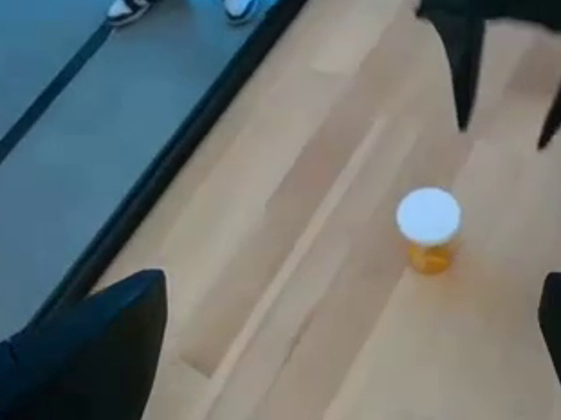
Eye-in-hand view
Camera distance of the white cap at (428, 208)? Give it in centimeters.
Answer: Its depth is about 42.7 centimeters.
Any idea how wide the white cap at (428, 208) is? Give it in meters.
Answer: About 0.044 meters across.
